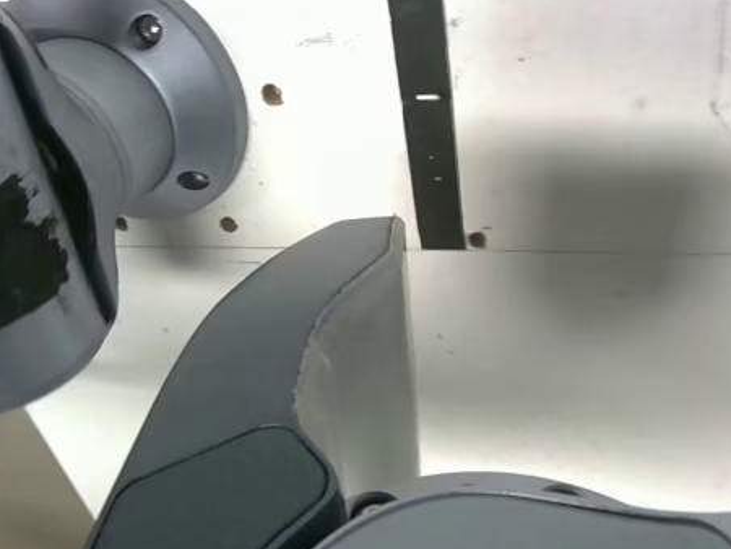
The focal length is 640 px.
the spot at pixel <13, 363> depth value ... 19.0 centimetres
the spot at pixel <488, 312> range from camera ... 29.2 centimetres
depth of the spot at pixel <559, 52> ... 22.0 centimetres
